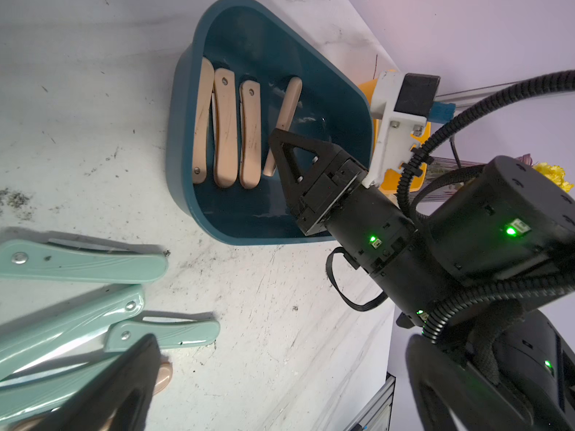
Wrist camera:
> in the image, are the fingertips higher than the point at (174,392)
yes
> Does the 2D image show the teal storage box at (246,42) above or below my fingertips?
above
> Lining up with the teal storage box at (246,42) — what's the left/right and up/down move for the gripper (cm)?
3.4 centimeters left, 11.3 centimeters up
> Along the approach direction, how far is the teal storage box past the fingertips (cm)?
18.6 centimeters
